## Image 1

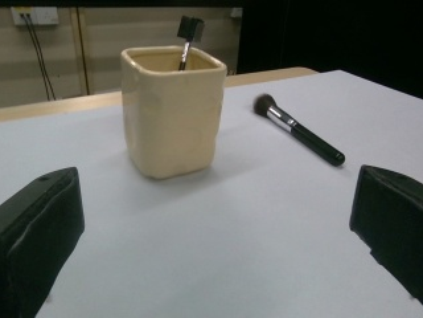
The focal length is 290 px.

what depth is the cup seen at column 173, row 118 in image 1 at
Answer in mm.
243 millimeters.
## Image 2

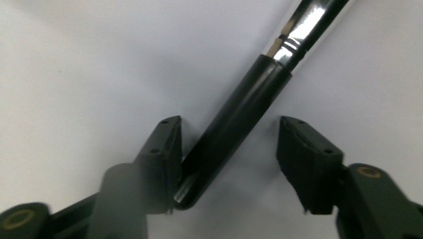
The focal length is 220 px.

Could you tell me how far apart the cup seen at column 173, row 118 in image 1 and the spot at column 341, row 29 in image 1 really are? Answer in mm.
1202 millimeters.
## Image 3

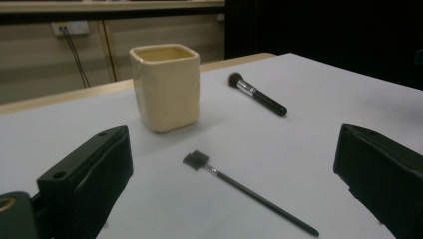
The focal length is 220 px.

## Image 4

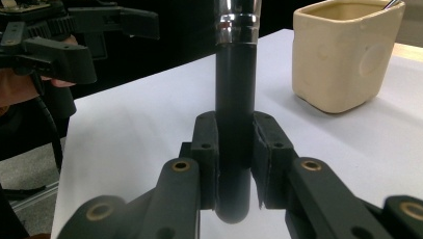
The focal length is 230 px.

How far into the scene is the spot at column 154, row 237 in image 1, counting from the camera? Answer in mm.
224 millimeters.
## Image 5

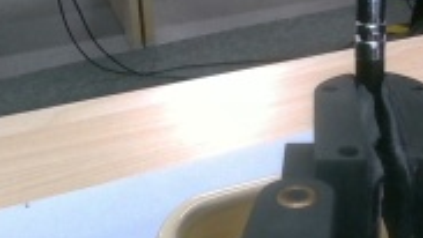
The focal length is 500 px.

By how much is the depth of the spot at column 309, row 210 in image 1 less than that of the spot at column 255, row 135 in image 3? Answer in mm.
51 millimeters.
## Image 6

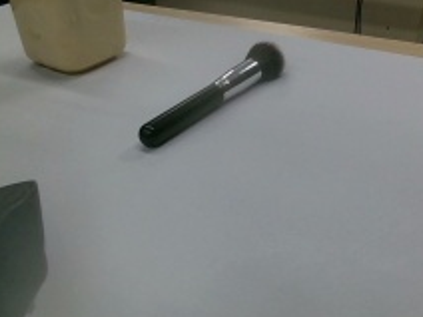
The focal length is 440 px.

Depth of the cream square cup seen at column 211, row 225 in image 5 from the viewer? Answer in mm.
147 millimeters.
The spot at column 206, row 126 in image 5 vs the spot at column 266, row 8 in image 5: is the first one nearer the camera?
Yes.
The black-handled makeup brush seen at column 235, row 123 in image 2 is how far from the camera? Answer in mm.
91 millimeters.
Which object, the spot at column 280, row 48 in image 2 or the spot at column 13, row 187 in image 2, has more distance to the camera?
The spot at column 13, row 187 in image 2.
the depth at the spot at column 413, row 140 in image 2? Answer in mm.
104 millimeters.
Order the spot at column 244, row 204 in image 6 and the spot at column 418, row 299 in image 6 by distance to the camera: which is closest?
The spot at column 418, row 299 in image 6.
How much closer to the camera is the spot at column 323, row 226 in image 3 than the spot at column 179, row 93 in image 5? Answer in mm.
178 millimeters.
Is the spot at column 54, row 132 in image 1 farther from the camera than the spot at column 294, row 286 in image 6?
Yes.
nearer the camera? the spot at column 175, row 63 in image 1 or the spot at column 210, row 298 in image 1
The spot at column 210, row 298 in image 1.
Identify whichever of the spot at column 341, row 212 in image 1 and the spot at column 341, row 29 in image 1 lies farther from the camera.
The spot at column 341, row 29 in image 1.
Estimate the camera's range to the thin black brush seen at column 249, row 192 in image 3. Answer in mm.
234 millimeters.
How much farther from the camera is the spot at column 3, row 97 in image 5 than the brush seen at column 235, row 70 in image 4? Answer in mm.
1318 millimeters.
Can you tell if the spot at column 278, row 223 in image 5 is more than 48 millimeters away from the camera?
Yes.
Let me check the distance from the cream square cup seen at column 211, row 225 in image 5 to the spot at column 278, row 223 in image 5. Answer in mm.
84 millimeters.
